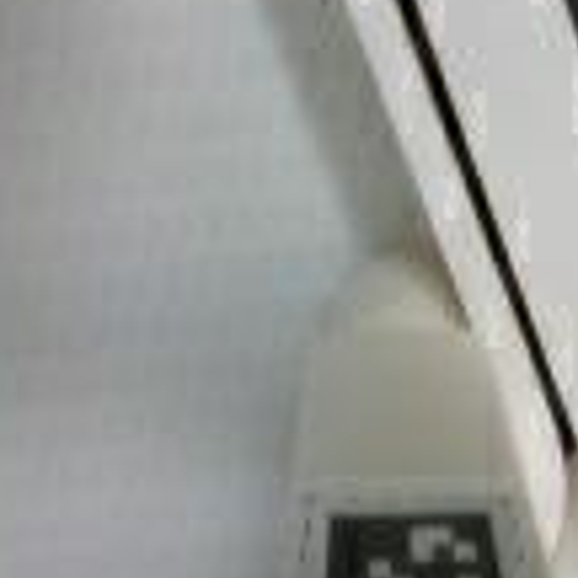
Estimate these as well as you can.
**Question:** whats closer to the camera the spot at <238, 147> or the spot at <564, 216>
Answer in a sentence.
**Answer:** Between the spot at <564, 216> and the spot at <238, 147>, the nearer to the camera turns out to be the spot at <564, 216>.

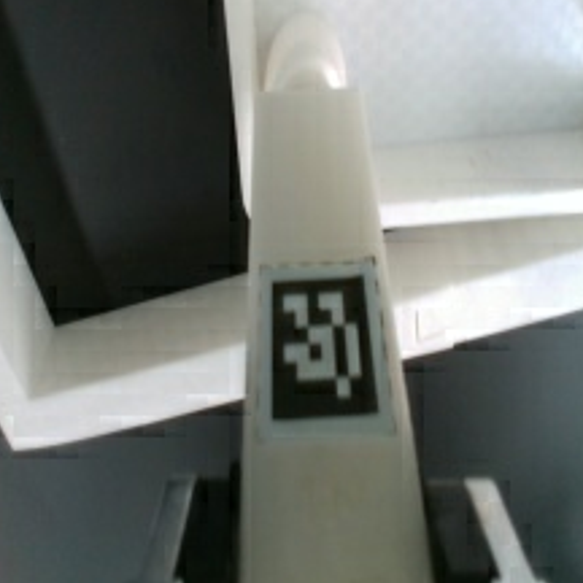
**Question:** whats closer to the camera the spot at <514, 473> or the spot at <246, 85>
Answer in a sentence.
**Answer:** Between the spot at <246, 85> and the spot at <514, 473>, the nearer to the camera turns out to be the spot at <246, 85>.

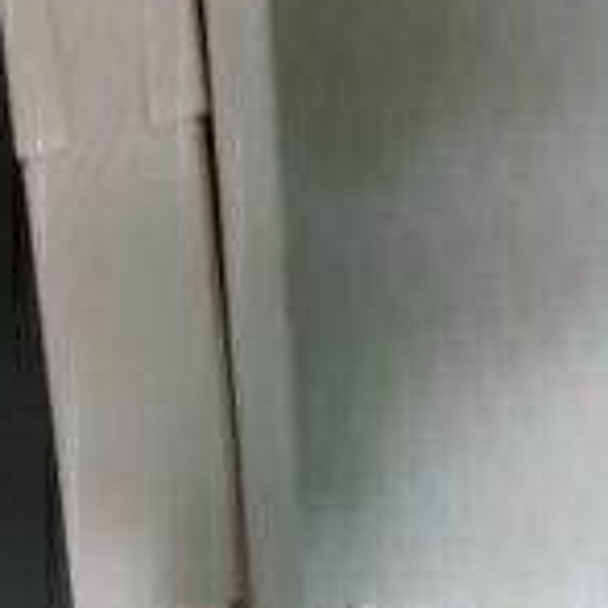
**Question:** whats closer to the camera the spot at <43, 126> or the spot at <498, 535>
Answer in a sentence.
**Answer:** Between the spot at <498, 535> and the spot at <43, 126>, the nearer to the camera turns out to be the spot at <43, 126>.

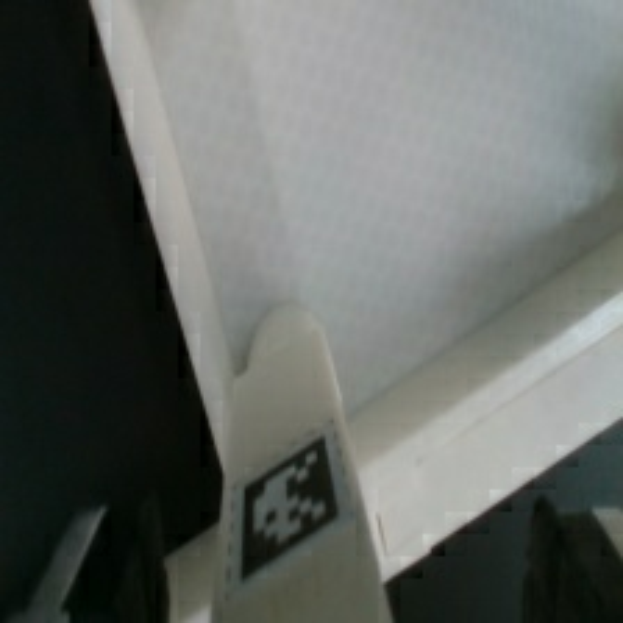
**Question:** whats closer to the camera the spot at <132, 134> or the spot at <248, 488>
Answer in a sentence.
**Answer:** Between the spot at <248, 488> and the spot at <132, 134>, the nearer to the camera turns out to be the spot at <248, 488>.

